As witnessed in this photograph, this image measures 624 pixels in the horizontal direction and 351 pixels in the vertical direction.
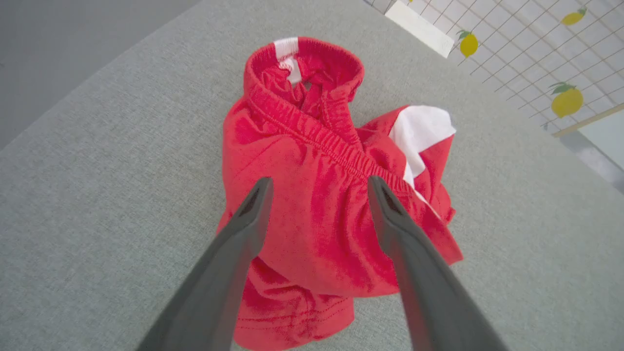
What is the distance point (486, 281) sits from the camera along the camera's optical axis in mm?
193

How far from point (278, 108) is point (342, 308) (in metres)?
0.130

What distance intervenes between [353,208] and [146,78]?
20.2cm

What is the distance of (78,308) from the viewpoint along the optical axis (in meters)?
0.141

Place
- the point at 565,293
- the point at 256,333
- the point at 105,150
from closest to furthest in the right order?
the point at 256,333
the point at 105,150
the point at 565,293

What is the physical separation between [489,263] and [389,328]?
0.106 m

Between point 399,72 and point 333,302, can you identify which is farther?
point 399,72

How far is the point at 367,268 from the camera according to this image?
0.430 feet

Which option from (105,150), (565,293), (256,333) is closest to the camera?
(256,333)

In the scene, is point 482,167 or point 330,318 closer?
point 330,318

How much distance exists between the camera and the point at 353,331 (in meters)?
0.163

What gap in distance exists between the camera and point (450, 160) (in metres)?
0.230

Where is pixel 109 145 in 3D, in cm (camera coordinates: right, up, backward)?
(-15.0, 1.7, -17.6)

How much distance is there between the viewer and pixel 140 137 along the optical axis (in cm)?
18.2

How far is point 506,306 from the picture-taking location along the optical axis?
189 millimetres

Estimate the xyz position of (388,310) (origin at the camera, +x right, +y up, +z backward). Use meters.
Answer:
(0.057, -0.103, -0.172)

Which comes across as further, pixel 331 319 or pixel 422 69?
pixel 422 69

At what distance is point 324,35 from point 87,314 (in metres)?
0.305

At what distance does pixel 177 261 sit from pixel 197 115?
11.2 centimetres

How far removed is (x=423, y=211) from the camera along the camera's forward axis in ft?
0.507

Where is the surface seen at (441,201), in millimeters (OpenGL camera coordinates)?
(105, -27, -191)

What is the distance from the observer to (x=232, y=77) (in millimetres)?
218

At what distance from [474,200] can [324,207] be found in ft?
0.541
